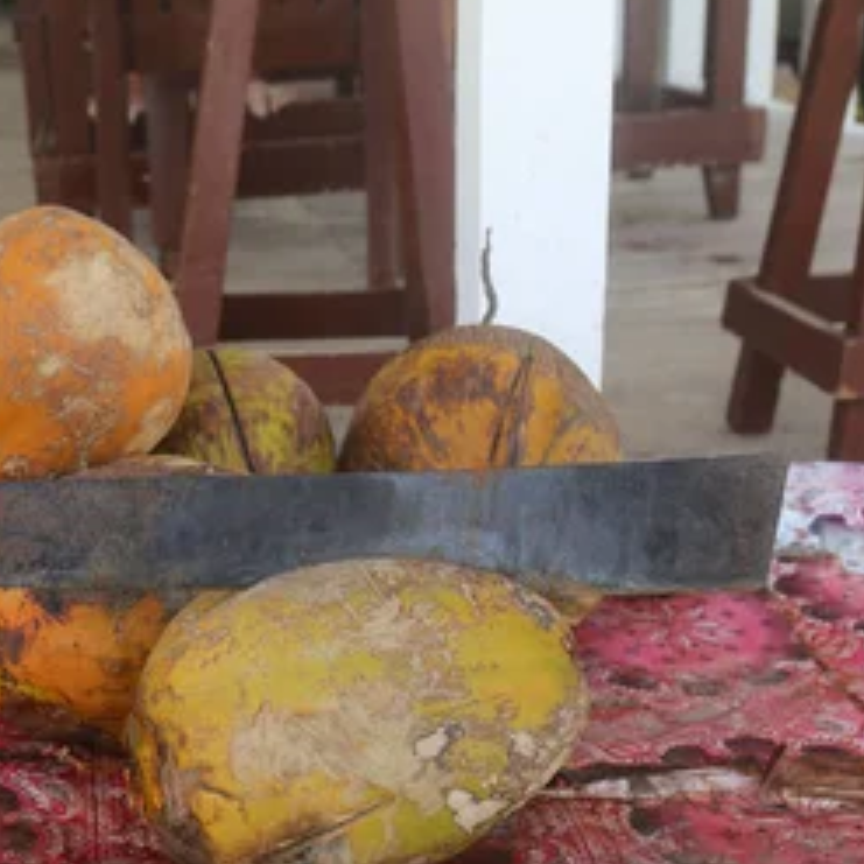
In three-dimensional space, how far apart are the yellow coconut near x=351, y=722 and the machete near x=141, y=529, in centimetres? Around 14.6 cm, point to point.
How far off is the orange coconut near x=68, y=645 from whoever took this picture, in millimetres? Somewhere near 1502 mm.
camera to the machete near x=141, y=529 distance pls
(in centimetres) Depth: 142.4 cm.
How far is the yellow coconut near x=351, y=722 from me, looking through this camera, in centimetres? Depth: 135.7 cm.
